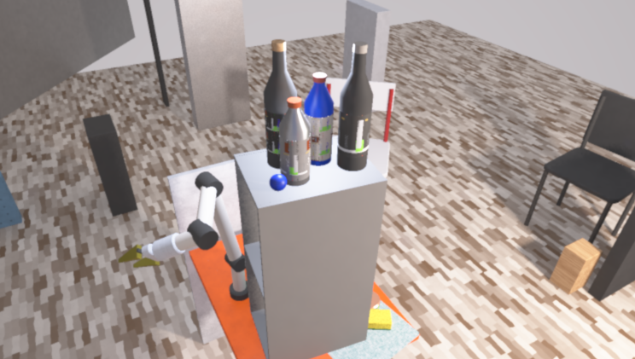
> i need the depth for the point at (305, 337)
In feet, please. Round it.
The estimated depth of the point at (305, 337) from the camera is 4 ft.
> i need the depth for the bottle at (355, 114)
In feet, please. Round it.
The estimated depth of the bottle at (355, 114) from the camera is 3 ft.
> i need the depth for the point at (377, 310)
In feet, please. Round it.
The estimated depth of the point at (377, 310) from the camera is 5 ft.
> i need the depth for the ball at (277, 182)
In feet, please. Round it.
The estimated depth of the ball at (277, 182) from the camera is 3 ft.
